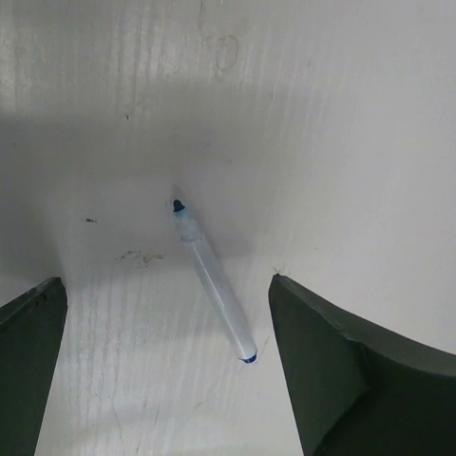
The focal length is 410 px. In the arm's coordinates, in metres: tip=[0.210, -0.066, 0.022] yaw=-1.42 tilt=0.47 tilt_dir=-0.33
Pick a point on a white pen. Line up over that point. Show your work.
White pen: at (192, 237)
Going straight down, the gripper lands at: (161, 262)
Offset right in the picture ≈ 0.013 m
Offset up in the picture ≈ 0.010 m
Picture right, in the arm's axes = (cos(yaw), sin(yaw)) = (cos(-1.42), sin(-1.42)) = (0.150, -0.989)
Picture up, in the arm's axes = (-sin(yaw), cos(yaw)) = (0.989, 0.150)
Move = offset right * picture right + offset up * picture up = 0.013 * (0.150, -0.989) + 0.010 * (0.989, 0.150) = (0.012, -0.011) m
Goal = tip + move = (0.210, -0.066) + (0.012, -0.011) = (0.222, -0.077) m
Distance to move = sqrt(0.012^2 + (-0.011)^2) = 0.016 m
Lined up before moving (within 0.02 m)? 0.016 < 0.02, so yes
